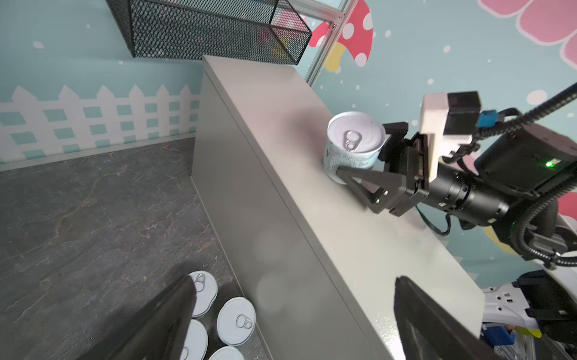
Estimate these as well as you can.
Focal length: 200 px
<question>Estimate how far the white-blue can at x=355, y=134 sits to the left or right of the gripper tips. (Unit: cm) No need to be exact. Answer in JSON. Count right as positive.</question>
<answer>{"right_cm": 9}</answer>
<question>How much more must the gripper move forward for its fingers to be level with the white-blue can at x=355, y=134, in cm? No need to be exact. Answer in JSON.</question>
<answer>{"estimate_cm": 19}</answer>
